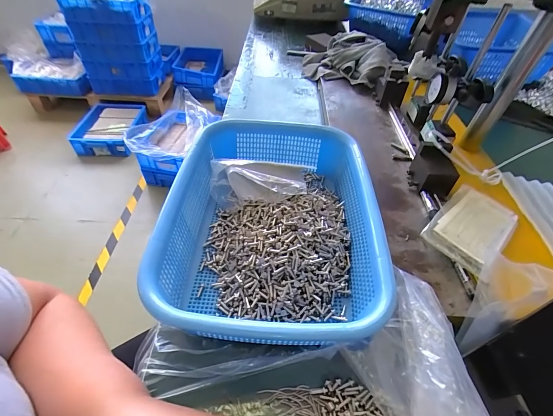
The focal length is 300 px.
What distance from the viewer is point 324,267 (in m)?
0.305

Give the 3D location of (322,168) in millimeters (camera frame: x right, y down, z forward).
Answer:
(67, -57, 434)

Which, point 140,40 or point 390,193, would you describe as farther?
point 140,40

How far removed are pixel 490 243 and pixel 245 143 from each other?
1.068 ft

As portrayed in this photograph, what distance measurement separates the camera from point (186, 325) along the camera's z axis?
0.692 feet

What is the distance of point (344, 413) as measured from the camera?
0.236 m

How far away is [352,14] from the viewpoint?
2.850 ft

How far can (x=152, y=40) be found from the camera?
2.161 m

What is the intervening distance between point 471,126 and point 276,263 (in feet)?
1.281

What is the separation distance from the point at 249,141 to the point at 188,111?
4.425 ft

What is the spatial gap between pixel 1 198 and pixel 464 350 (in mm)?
2216

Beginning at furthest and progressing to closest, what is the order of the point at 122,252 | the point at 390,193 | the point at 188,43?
the point at 188,43 → the point at 122,252 → the point at 390,193

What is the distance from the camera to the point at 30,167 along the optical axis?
1908 mm

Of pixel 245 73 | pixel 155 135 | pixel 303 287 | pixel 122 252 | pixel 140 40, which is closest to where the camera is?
pixel 303 287

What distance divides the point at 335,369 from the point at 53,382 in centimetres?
22.6

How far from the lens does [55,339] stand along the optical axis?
0.272 meters

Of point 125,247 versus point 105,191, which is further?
point 105,191

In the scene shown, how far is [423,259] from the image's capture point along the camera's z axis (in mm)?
327

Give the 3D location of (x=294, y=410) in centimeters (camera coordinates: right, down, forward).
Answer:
(1.5, 16.2, 23.9)

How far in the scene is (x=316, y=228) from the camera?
32.5cm

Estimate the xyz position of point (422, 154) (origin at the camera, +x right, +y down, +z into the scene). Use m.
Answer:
(0.196, -0.072, 0.402)

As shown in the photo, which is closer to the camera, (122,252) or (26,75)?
(122,252)

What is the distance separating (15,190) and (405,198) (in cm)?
215.1
